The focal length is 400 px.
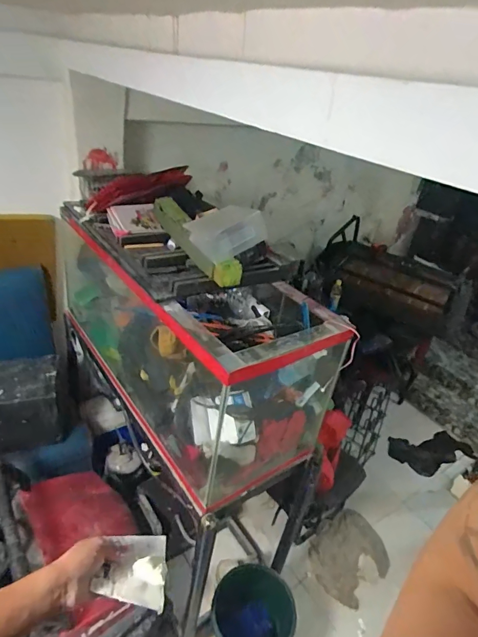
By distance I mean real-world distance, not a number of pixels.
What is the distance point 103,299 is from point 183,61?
1156 millimetres

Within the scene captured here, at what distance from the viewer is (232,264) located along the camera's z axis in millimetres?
1229

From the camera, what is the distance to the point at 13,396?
177.2 cm

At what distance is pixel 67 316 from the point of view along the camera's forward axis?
93.57 inches

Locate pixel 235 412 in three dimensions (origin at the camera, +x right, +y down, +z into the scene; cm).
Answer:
(-0.9, 26.7, 113.3)

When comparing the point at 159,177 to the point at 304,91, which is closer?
the point at 304,91

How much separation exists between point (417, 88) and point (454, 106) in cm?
5.0

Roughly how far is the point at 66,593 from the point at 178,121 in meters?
2.275

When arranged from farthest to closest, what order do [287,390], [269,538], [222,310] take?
[269,538] > [222,310] > [287,390]

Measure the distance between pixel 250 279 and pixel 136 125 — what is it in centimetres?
123.0

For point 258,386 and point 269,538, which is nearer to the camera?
point 258,386

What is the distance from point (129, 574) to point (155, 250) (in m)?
1.206

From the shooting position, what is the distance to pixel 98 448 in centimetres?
244.8

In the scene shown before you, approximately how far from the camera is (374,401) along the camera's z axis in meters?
2.506

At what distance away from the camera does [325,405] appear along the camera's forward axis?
1390mm

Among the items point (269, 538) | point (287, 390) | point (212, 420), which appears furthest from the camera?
point (269, 538)

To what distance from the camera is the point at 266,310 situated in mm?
1533

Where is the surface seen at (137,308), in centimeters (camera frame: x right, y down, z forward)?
(-41.9, -4.4, 166.5)

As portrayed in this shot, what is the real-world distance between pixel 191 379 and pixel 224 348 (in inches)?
12.81

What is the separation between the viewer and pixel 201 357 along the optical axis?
1.003 m

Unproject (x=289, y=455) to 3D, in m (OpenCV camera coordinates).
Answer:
(0.177, 0.475, 1.392)

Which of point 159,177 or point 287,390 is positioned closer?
point 287,390

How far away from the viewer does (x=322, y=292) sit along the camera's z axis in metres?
2.905
